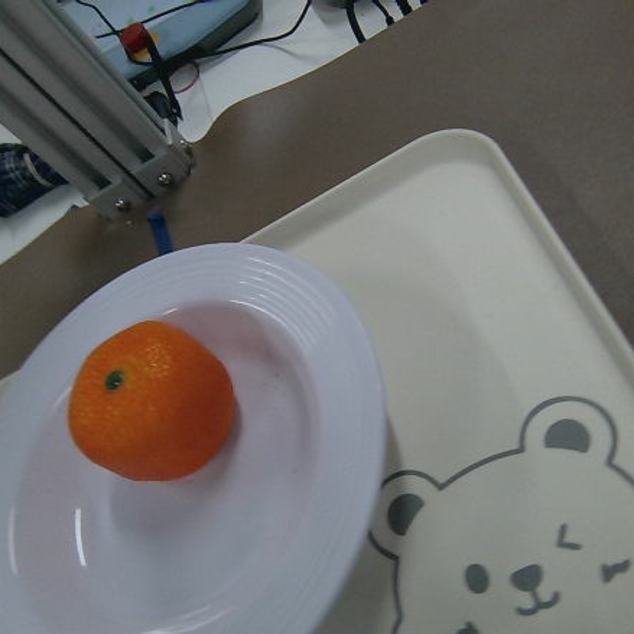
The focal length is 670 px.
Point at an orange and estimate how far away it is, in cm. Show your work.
Location: (150, 400)
Edges: (83, 366), (224, 443)
Size in the image = sqrt((224 - 83)**2 + (443 - 366)**2) = 161 px
True size ~ 6.7 cm
Distance from the camera = focal length * true size / size in the image = 670 * 6.7 / 161 = 27.9 cm
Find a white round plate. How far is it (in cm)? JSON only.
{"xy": [184, 579], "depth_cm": 28.8}
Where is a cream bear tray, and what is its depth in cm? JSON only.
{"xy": [471, 289], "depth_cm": 30.5}
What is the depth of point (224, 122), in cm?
42.3
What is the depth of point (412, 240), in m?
0.328
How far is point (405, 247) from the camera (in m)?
0.328
